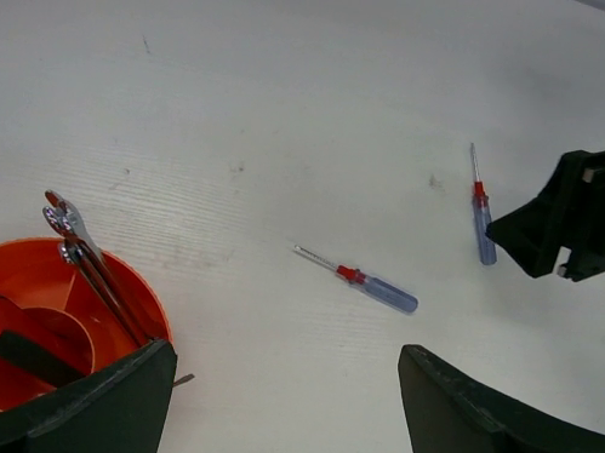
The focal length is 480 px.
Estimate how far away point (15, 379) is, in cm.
26.8
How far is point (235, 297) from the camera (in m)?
0.407
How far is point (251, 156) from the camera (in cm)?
42.2
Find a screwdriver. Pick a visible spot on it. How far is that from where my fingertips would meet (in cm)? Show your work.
Where the fingertips would meet: pixel (286, 351), depth ≈ 14.9 cm
Screwdriver: pixel (375, 287), depth ≈ 43.2 cm
Ahead = object depth - fingertip depth = 43.2 - 14.9 = 28.3 cm
Right of the fingertips ≈ 7.0 cm
Down from the fingertips ≈ -2.6 cm
Distance = sqrt(ahead^2 + right^2 + down^2) = sqrt(28.3^2 + 7.0^2 + (-2.6)^2) = 29.3 cm
